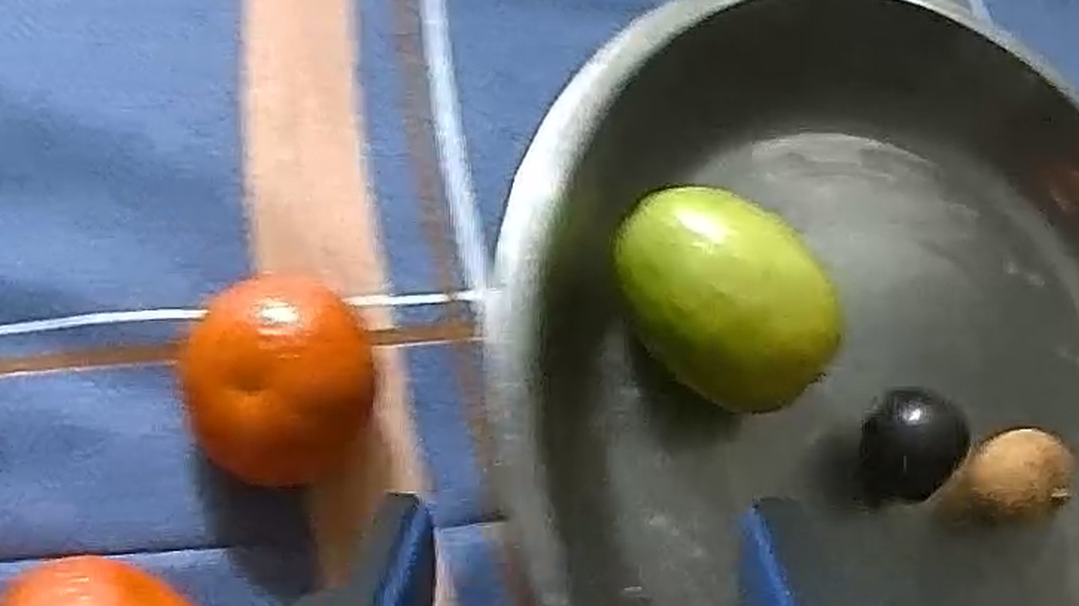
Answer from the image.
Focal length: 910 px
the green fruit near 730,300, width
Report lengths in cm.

About 5.0 centimetres

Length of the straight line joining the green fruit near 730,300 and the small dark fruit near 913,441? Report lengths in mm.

About 58 millimetres

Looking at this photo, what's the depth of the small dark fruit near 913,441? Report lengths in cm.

About 18.9 centimetres

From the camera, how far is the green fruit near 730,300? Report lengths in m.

About 0.172 metres

